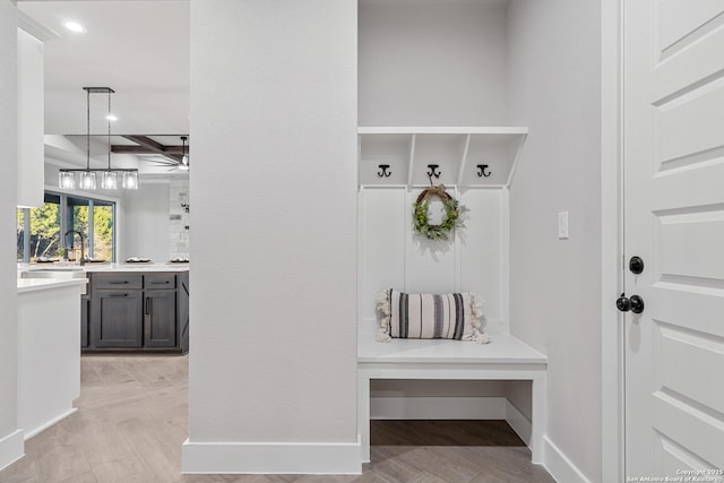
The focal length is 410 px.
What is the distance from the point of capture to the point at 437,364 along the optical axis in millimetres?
2080

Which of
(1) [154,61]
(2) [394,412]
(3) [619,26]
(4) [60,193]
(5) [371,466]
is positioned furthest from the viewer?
(4) [60,193]

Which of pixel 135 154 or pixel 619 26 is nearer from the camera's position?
pixel 619 26

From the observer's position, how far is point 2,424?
2.08 metres

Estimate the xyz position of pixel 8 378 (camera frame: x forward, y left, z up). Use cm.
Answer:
(213, 184, -71)

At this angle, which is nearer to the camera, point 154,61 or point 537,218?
point 537,218

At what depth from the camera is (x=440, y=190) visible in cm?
254

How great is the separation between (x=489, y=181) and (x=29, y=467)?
2.96m

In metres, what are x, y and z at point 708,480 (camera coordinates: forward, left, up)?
(1.19, -1.01, -0.70)

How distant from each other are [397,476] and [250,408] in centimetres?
78

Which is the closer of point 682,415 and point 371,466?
point 682,415

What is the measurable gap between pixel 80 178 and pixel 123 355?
6.67 ft

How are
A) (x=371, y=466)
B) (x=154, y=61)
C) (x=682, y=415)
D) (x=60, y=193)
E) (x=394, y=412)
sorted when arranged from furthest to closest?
1. (x=60, y=193)
2. (x=154, y=61)
3. (x=394, y=412)
4. (x=371, y=466)
5. (x=682, y=415)

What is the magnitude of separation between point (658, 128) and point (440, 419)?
6.59 ft

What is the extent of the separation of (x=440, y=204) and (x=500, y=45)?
1086 mm

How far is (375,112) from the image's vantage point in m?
2.62

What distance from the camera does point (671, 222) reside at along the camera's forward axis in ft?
4.31

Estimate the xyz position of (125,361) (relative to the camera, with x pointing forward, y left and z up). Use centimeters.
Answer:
(414, 240, -122)

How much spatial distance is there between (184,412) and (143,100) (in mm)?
3262

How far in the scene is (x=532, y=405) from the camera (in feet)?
7.07

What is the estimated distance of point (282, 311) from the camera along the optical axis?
201 centimetres

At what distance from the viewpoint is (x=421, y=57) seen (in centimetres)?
262

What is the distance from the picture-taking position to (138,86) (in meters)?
3.92
